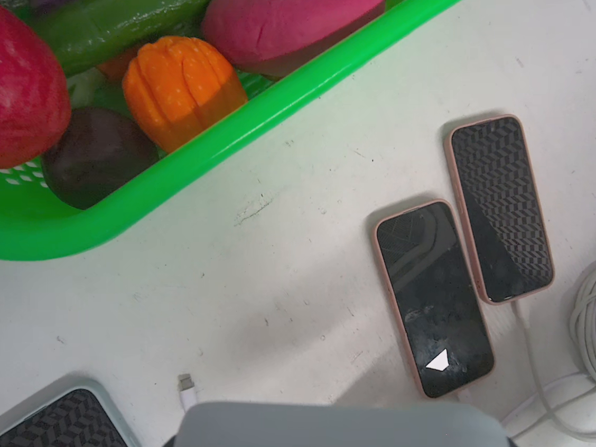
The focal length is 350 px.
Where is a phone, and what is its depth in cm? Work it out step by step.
Pixel: (417, 241)
Opposite edges: (408, 209), (459, 387)
Apparent size = √((459 - 408)² + (387 - 209)²) = 185 px
True size ≈ 14.8 cm
Depth = focal length × true size / apparent size = 350 × 14.8 / 185 = 28.0 cm
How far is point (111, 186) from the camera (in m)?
0.20
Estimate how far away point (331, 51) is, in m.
0.20
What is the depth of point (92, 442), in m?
0.25
